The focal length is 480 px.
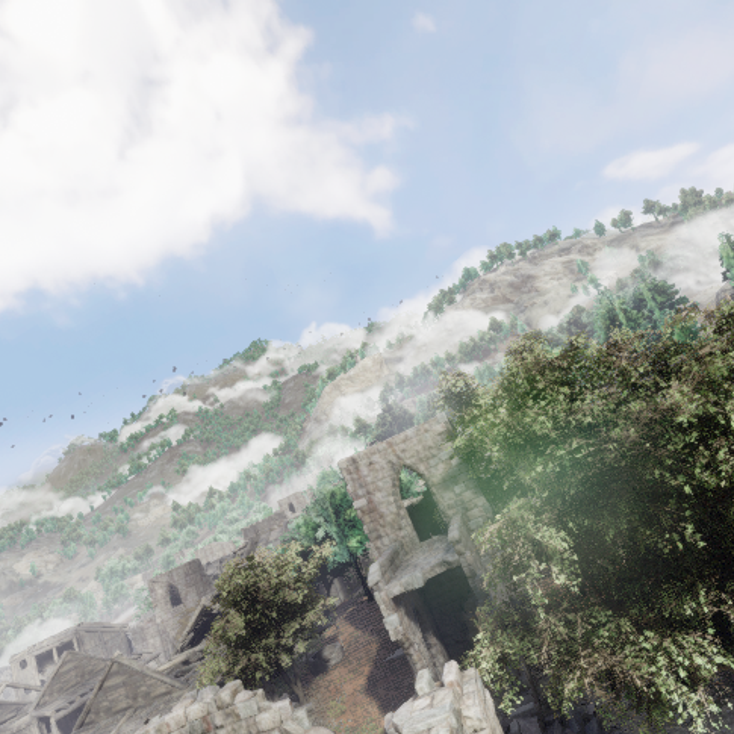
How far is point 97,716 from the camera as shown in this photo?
1194 inches

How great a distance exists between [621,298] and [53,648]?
7757 centimetres

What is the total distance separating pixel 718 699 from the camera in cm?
1450

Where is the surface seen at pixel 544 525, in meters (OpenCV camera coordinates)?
(3.31, 2.98, 9.38)

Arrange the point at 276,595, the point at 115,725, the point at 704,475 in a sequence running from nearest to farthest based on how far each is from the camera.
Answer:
the point at 704,475 < the point at 276,595 < the point at 115,725

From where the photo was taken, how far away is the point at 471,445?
864 inches

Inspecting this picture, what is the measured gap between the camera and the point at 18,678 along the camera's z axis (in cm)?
5938

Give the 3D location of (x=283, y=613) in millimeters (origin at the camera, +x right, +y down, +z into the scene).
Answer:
(-4120, 12039, 24271)

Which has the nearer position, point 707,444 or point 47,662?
point 707,444

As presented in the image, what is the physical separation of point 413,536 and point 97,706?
77.0 ft

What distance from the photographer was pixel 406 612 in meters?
19.5

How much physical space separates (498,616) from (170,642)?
59824mm

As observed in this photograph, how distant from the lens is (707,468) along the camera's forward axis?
8.31 m

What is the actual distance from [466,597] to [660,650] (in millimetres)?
15330

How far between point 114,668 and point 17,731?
2065 centimetres

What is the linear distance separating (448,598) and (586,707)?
7.19 metres

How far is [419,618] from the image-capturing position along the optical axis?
21.2 m

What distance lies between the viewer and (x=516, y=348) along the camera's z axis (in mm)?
24999

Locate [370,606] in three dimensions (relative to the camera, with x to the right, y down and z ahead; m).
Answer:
(0.13, 16.33, 34.08)

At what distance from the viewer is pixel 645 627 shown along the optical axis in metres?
9.60

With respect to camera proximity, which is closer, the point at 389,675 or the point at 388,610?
the point at 388,610

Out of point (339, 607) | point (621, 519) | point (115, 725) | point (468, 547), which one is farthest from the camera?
point (339, 607)
